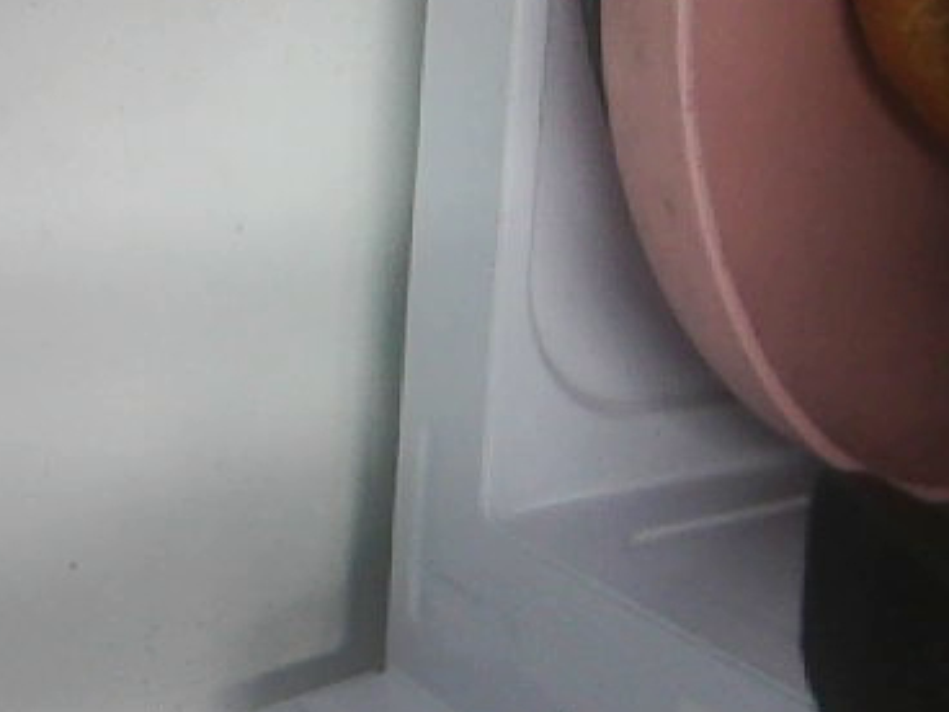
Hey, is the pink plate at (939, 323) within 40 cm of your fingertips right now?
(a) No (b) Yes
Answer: (b)
